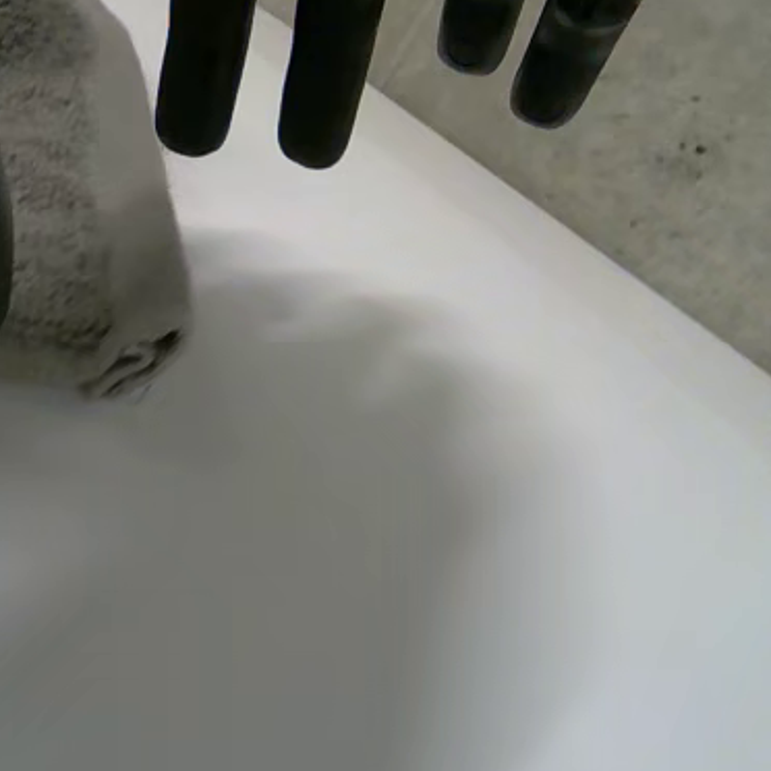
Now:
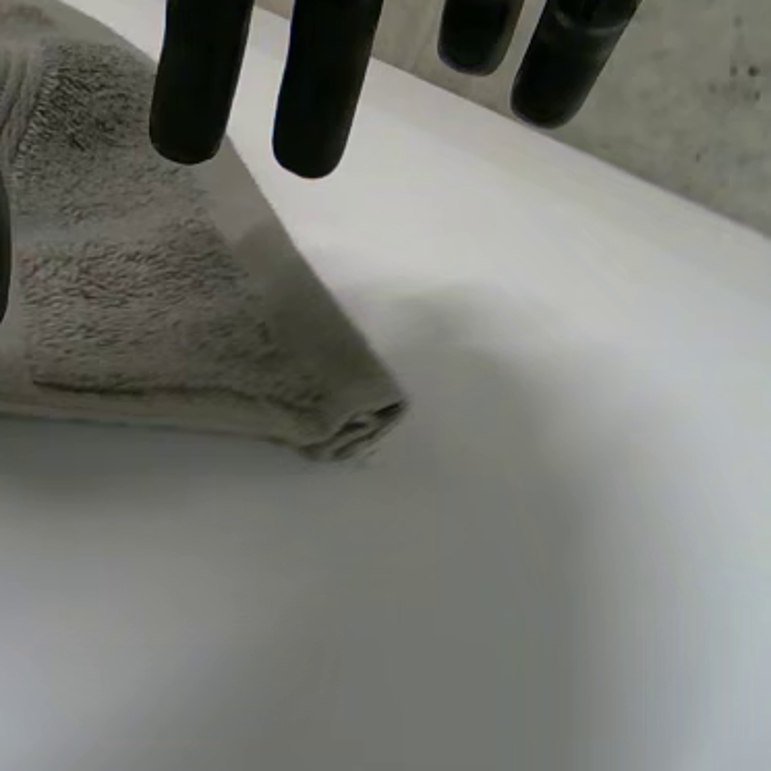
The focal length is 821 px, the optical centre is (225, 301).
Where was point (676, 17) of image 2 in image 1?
[639, 84]
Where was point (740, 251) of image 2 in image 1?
[654, 320]
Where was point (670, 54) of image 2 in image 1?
[627, 119]
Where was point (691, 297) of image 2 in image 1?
[591, 348]
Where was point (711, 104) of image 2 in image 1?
[656, 175]
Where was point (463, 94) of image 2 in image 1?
[427, 122]
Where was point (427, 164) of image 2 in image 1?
[366, 172]
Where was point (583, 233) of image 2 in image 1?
[503, 268]
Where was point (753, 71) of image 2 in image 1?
[700, 150]
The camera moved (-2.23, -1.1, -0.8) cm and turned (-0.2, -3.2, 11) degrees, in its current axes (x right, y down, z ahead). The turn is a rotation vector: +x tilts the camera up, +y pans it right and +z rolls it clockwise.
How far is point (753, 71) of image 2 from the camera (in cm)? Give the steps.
In image 1: (700, 150)
Lens distortion: too large to triangulate
Depth ≈ 45.4 cm
